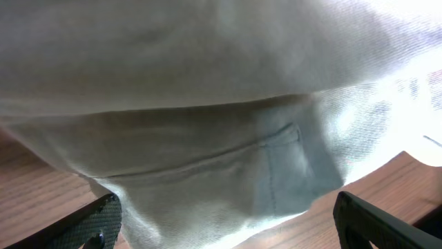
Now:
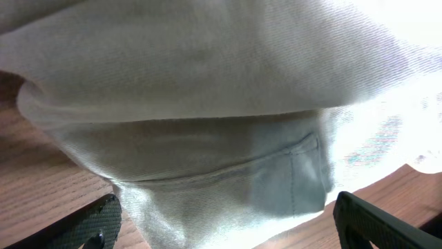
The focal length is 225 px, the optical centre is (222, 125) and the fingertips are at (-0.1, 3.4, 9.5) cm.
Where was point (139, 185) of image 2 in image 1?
[110, 180]
